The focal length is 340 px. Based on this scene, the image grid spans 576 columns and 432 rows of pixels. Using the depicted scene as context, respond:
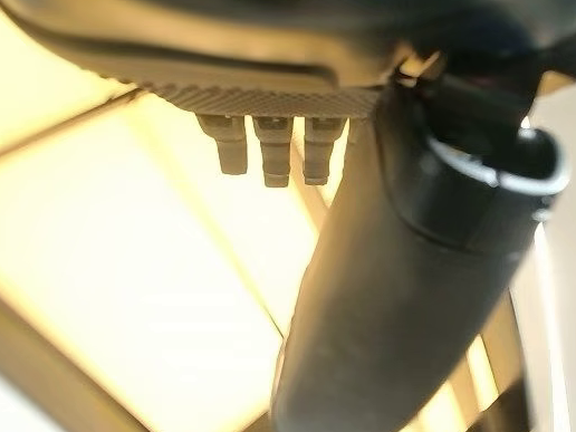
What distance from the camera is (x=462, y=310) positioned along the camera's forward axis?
5.9cm

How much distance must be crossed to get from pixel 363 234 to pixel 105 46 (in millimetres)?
52

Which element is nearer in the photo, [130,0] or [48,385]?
[130,0]

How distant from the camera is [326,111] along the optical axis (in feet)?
0.226

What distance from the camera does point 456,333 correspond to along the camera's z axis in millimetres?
62

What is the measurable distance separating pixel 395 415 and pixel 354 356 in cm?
2.1

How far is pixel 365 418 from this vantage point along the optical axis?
0.267 ft

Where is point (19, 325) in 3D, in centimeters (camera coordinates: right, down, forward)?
(-34.6, 14.2, 47.4)

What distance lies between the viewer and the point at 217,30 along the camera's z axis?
0.166ft

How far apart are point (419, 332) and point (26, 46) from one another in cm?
50.8

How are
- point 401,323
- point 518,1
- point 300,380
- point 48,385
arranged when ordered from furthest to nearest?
point 48,385
point 300,380
point 401,323
point 518,1

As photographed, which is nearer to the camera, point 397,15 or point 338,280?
point 397,15

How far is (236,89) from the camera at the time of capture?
65mm

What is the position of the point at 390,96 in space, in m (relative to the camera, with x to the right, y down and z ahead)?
(0.017, -0.020, 0.056)

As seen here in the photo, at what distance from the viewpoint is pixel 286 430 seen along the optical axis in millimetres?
102

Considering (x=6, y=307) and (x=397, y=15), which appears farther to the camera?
(x=6, y=307)

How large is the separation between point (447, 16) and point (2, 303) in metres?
0.599

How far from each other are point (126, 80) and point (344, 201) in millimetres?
45

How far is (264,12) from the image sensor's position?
0.048 meters

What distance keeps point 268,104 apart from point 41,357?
1.816ft

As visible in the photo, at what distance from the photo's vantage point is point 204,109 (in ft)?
0.250

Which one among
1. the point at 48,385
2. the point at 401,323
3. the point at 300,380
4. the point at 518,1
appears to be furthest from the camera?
the point at 48,385

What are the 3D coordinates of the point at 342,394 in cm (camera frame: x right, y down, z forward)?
(1.3, 4.2, 8.0)
